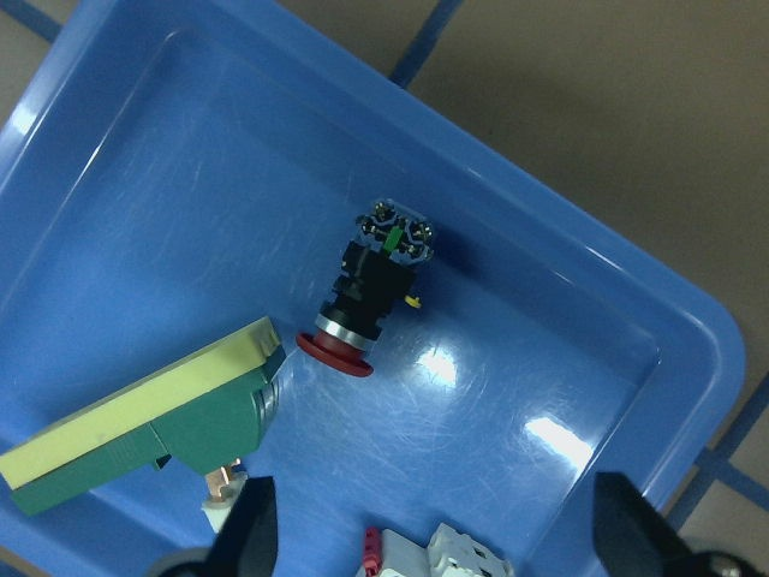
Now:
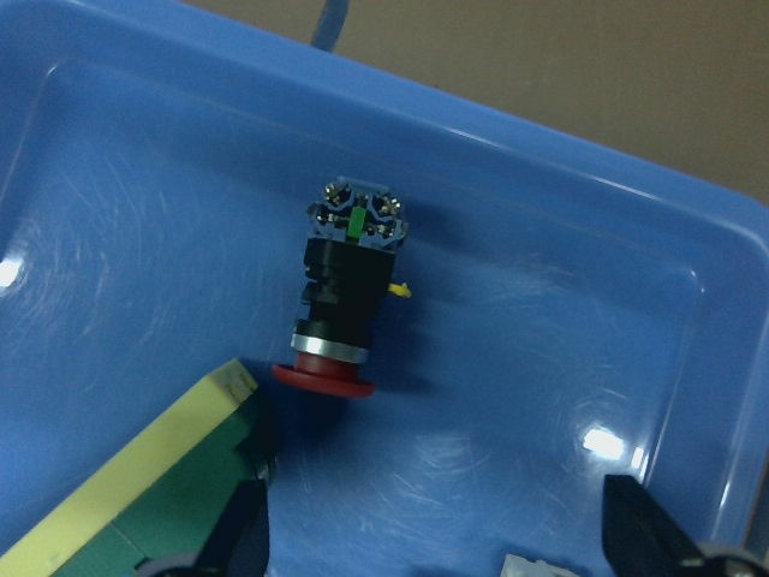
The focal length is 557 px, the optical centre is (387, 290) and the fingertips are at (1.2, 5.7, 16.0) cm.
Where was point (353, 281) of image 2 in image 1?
[377, 287]
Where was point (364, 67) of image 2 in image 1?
[434, 112]
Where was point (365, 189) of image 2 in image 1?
[407, 214]
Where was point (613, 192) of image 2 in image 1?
[606, 267]
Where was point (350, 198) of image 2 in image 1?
[393, 218]
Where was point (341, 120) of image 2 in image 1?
[402, 147]
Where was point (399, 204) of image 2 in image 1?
[431, 233]
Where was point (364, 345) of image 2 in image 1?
[372, 337]
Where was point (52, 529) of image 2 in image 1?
[102, 416]
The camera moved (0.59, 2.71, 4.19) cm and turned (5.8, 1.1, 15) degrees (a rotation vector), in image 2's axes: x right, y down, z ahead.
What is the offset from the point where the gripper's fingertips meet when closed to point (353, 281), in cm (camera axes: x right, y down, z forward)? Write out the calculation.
In image 1: (377, 287)
Lens distortion: small
Corrected for the turn = (377, 287) rotated by (-5.8, -1.1, -15) degrees = (373, 347)
Parallax in y = 347 - 281 = 66 px
Pixels from centre = 347 - 290 = 57 px
Depth = (focal length * move down - pixels from centre * move ahead) / parallax = (557 * 2.71 - 57 * 4.19) / 66 = (1509.47 - 238.83) / 66 = 1270.64 / 66 = 19.3 cm
Right of the camera = (x - centre x) * depth / focal length = (353 - 387) * 19.3 / 557 = -1.2 cm
Down from the camera = (y - centre y) * depth / focal length = (281 - 290) * 19.3 / 557 = -0.3 cm
From the fingertips = (right, down, depth) - fingertips = (-1.2, -0.3, 19.3) - (1.2, 5.7, 16.0) = (-2.4, -6.0, 3.3) cm
Would closing now pinch that exact spot? no
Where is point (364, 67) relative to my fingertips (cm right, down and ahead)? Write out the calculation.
In image 1: (434, 112)
Lens distortion: small
Corrected for the turn = (434, 112) rotated by (-5.8, -1.1, -15) degrees = (383, 167)
Parallax in y = 167 - 67 = 100 px
Pixels from centre = 167 - 290 = -123 px
Depth = (focal length * move down - pixels from centre * move ahead) / parallax = (557 * 2.71 - (-123) * 4.19) / 100 = (1509.47 - (-515.37)) / 100 = 2024.84 / 100 = 20.2 cm
Right of the camera = (x - centre x) * depth / focal length = (364 - 387) * 20.2 / 557 = -0.8 cm
Down from the camera = (y - centre y) * depth / focal length = (67 - 290) * 20.2 / 557 = -8.1 cm
From the fingertips = (right, down, depth) - fingertips = (-0.8, -8.1, 20.2) - (1.2, 5.7, 16.0) = (-2.0, -13.8, 4.2) cm
Would closing now pinch that exact spot? no
